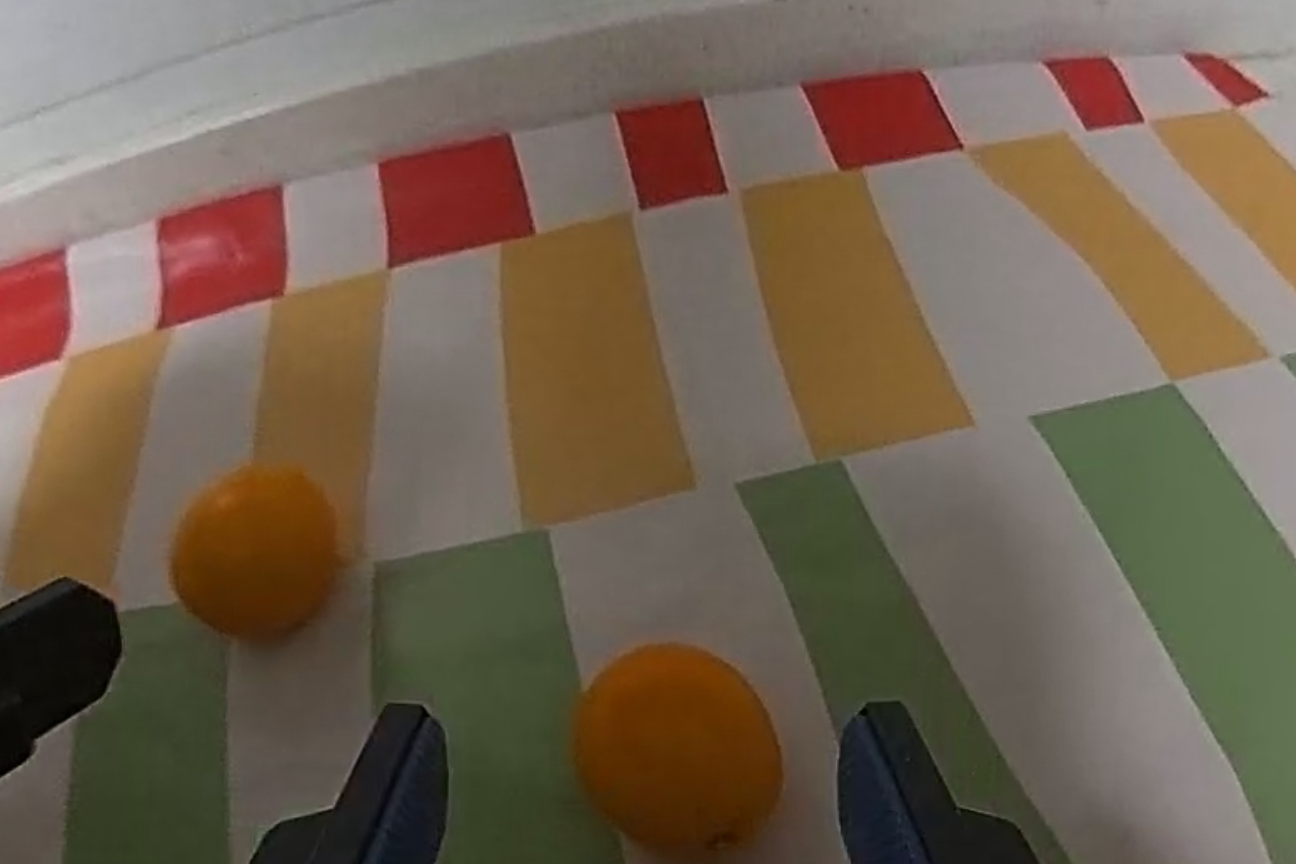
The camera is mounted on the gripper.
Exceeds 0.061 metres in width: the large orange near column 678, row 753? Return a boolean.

False

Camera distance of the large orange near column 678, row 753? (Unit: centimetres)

It's roughly 14.6 centimetres from the lens.

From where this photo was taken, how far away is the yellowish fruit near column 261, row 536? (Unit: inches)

7.3 inches, roughly.

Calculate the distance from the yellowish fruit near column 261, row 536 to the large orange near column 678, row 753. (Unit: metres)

Around 0.092 metres.

